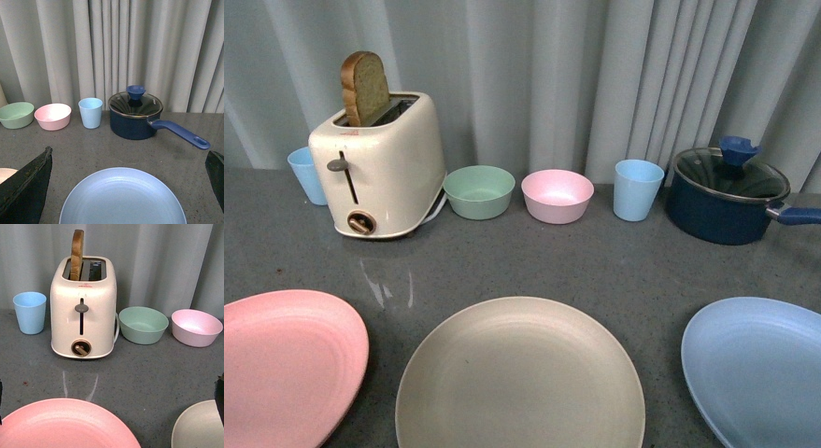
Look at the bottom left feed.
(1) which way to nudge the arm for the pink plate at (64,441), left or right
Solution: Left, that's it.
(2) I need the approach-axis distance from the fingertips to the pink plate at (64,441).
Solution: About 18.1 centimeters, forward only.
